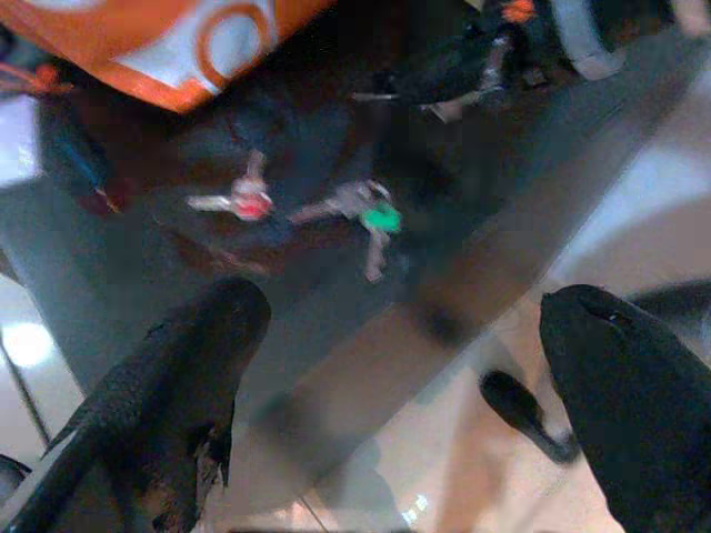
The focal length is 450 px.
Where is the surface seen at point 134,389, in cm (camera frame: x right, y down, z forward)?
(-3.1, 1.7, 6.1)

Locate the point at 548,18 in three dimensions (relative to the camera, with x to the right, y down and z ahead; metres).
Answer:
(0.089, -0.116, 0.211)

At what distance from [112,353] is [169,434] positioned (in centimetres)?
20.7

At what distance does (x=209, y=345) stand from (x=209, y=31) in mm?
288

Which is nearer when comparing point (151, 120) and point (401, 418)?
point (151, 120)

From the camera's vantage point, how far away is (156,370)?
0.064 meters

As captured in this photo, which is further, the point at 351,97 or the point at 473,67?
the point at 351,97

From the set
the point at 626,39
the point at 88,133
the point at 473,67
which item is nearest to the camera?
the point at 626,39

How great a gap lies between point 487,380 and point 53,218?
636mm

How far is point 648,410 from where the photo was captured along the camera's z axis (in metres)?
0.067

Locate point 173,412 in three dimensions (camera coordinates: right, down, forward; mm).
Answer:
(-26, 21, 64)

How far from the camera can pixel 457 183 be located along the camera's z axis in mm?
275

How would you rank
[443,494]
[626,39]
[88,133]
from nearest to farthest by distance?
[626,39] → [88,133] → [443,494]

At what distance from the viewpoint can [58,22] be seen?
270 mm

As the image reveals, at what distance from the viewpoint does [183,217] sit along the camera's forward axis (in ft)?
0.899

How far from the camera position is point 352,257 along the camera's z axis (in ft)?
0.846

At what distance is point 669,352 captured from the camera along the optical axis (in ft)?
0.220

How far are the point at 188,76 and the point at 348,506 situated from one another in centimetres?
61.6

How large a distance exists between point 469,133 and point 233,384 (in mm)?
247

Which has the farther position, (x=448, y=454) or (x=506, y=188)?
(x=448, y=454)

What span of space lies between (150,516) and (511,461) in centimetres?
72.4

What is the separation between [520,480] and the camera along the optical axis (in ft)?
2.231

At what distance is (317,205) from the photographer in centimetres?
27.2
